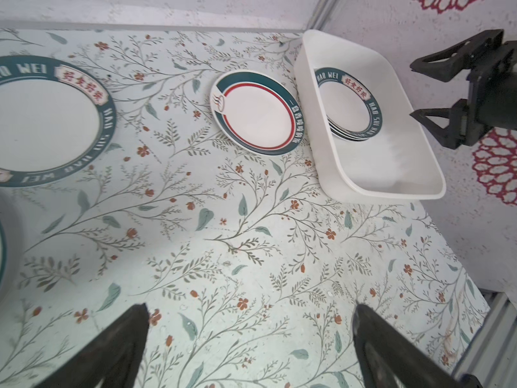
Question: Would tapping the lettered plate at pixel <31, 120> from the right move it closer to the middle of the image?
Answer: No

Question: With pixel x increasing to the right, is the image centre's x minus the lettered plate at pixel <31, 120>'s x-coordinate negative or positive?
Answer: Positive

